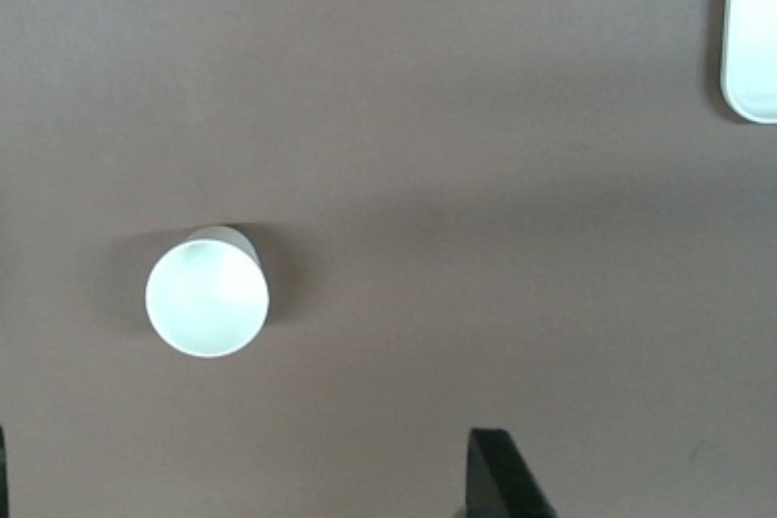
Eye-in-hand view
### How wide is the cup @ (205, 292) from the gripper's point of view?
about 7.8 centimeters

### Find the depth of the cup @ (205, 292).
about 49.2 centimeters

